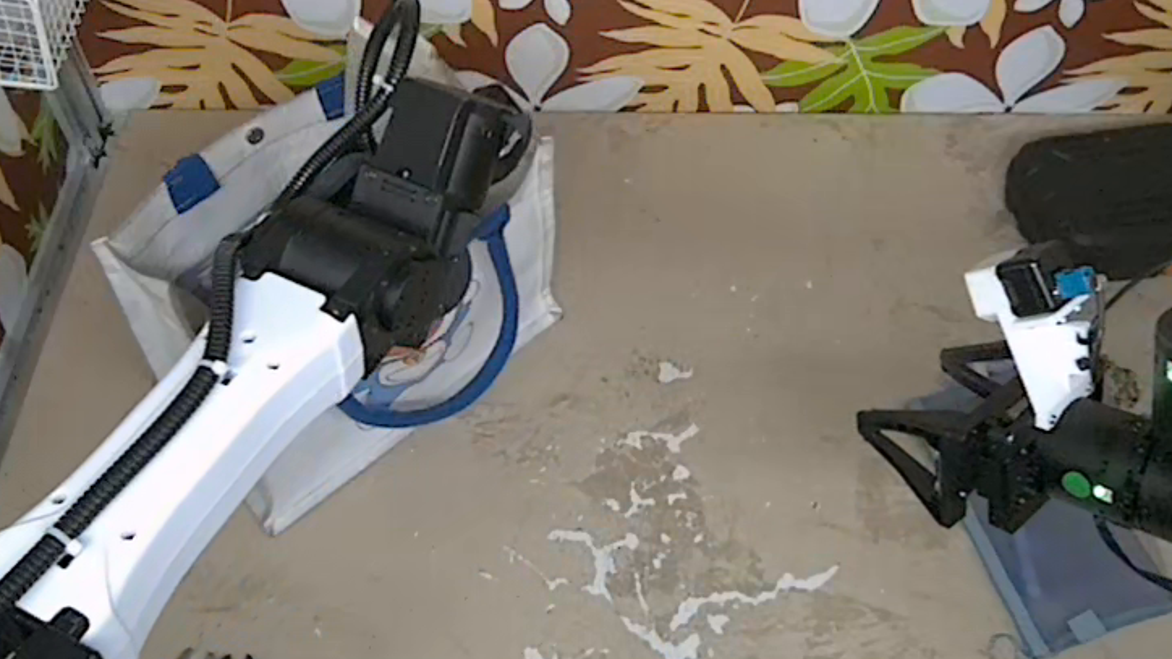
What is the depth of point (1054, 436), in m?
0.626
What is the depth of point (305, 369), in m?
0.522
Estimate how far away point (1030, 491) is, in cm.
64.1
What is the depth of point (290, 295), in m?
0.546
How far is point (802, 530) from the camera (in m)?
0.942
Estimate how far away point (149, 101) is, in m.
1.260
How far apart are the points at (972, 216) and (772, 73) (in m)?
0.247
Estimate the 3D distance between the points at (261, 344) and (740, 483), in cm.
55.4
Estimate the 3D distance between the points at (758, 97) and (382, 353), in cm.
75.5
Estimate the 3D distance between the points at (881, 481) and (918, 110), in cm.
45.9
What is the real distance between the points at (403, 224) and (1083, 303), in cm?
35.7
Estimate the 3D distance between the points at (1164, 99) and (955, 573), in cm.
62.5
